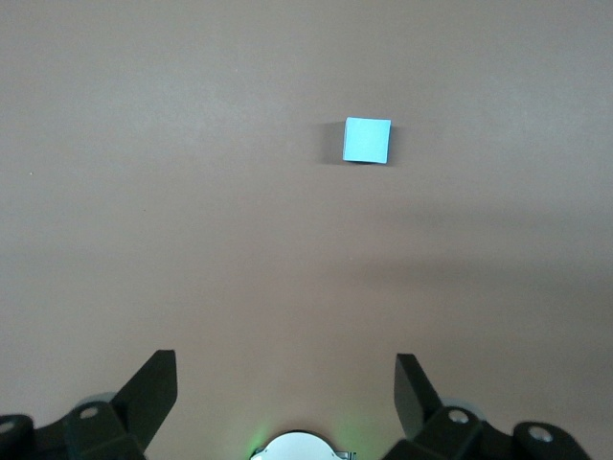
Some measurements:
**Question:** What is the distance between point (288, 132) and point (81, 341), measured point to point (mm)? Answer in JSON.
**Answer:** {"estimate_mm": 528}

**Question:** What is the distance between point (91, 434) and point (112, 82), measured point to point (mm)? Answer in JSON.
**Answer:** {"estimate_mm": 619}

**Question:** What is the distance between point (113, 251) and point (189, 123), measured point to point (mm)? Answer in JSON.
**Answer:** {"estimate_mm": 256}

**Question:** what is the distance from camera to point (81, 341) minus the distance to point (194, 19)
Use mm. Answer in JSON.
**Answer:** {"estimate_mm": 111}

